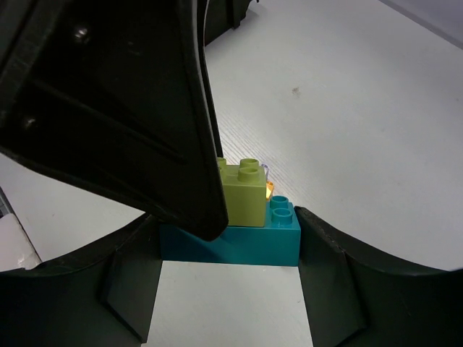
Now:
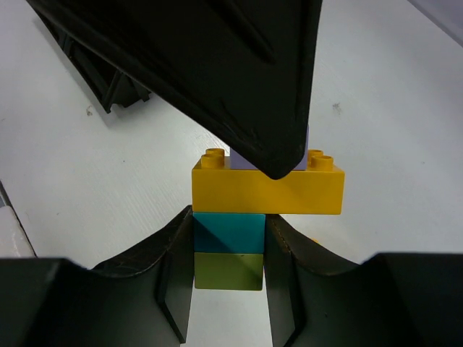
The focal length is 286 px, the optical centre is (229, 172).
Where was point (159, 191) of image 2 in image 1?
hidden
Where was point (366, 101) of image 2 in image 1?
[323, 82]
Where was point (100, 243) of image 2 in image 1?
[90, 236]
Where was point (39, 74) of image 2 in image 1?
hidden
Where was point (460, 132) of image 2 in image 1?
[416, 98]
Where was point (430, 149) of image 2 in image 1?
[388, 117]
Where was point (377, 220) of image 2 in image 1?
[341, 188]
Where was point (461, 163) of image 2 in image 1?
[419, 125]
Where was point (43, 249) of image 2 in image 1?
[42, 246]
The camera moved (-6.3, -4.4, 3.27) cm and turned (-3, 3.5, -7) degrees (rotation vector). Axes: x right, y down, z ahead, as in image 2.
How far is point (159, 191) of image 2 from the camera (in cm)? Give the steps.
In image 1: hidden, so can't triangulate
Estimated depth ~ 36.3 cm
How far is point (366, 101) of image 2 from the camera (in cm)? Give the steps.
In image 1: (323, 82)
Lens distortion: small
With the camera's turn undone = (323, 82) rotated by (3, -3.5, 7) degrees = (317, 78)
Parallax in x = 317 - 366 = -49 px
Pixels from centre = 317 - 229 = 88 px
Depth = (focal length * move right - pixels from centre * move ahead) / parallax = (286 * (-6.3) - 88 * 3.27) / (-49) = (-1801.8 - 287.76) / (-49) = -2089.56 / (-49) = 42.6 cm
